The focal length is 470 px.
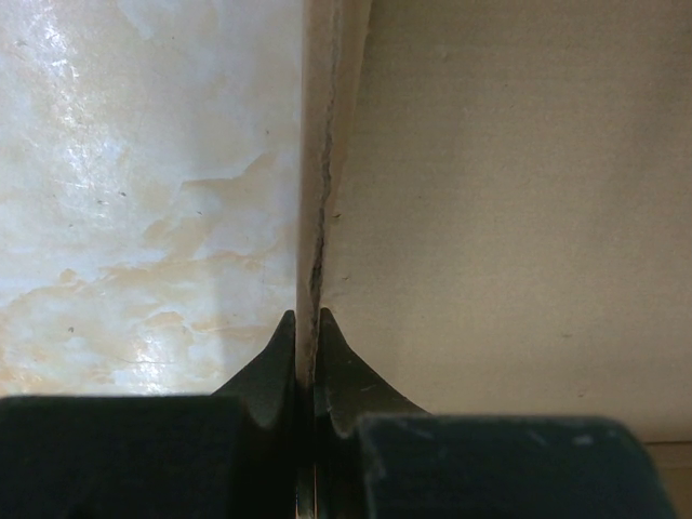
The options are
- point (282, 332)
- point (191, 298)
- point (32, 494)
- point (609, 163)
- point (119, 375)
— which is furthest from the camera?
point (119, 375)

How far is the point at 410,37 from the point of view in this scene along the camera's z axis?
4.63 inches

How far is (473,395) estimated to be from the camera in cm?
19.7

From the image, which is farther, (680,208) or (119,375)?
(119,375)

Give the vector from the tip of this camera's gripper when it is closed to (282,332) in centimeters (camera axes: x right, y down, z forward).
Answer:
(-0.4, -0.1, -3.1)

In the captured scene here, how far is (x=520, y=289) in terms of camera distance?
167 mm

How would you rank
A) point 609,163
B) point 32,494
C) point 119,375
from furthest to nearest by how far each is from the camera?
point 119,375, point 609,163, point 32,494

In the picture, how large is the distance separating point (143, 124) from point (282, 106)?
1.54 inches

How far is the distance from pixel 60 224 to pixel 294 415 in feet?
0.377

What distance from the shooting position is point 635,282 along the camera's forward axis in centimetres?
17.0

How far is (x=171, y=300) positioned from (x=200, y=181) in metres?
0.050

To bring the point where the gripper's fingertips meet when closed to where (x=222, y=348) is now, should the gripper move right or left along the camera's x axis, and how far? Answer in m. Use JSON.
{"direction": "left", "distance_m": 0.037}

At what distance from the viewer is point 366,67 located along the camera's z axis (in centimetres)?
12.0

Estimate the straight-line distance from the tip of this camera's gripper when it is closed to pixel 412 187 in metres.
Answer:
0.052

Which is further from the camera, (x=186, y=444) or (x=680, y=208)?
(x=680, y=208)

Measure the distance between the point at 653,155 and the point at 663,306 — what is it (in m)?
0.064

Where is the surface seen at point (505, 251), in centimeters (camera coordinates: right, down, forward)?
(5.2, -0.3, 15.7)

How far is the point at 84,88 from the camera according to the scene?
0.118 meters

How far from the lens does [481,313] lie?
0.562 feet

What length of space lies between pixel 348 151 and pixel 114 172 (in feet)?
0.228

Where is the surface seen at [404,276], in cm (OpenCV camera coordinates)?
(1.9, 0.6, 15.9)

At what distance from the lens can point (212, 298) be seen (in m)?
0.164

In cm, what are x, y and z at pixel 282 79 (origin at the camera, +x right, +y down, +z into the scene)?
(-1.7, -4.8, 12.2)

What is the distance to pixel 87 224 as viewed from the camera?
0.465 ft

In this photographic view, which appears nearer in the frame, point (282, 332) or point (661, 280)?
point (282, 332)

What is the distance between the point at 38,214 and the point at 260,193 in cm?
7.0

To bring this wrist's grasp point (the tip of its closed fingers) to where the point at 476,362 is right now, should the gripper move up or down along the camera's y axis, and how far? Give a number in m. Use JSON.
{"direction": "down", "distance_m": 0.021}
